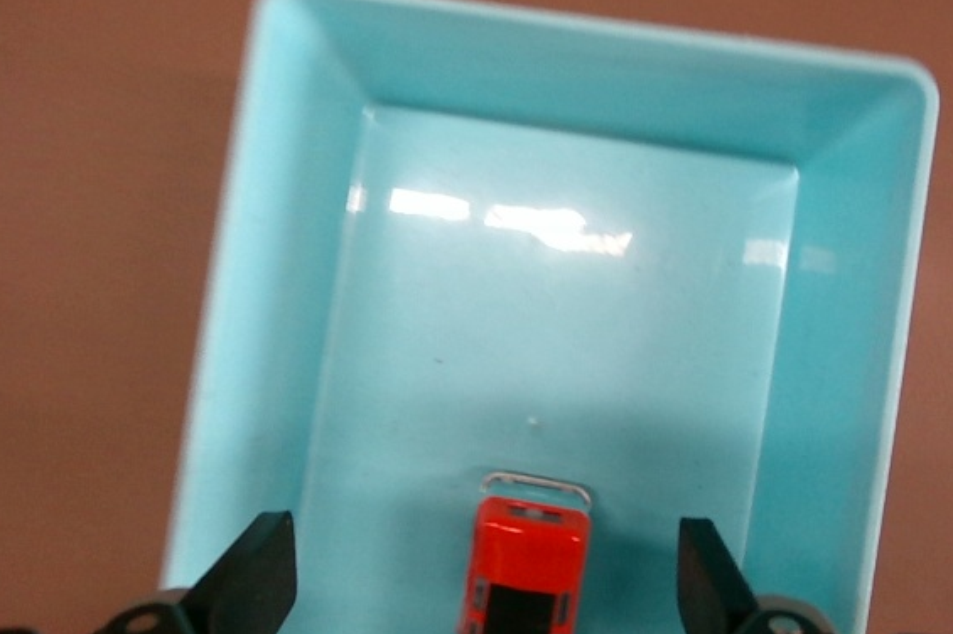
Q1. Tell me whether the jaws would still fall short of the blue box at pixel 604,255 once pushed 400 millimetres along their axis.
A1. no

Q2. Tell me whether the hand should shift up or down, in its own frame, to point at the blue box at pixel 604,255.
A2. It's up in the gripper's frame.

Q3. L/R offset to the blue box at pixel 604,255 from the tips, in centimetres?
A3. It comes to 4.6 centimetres to the right.

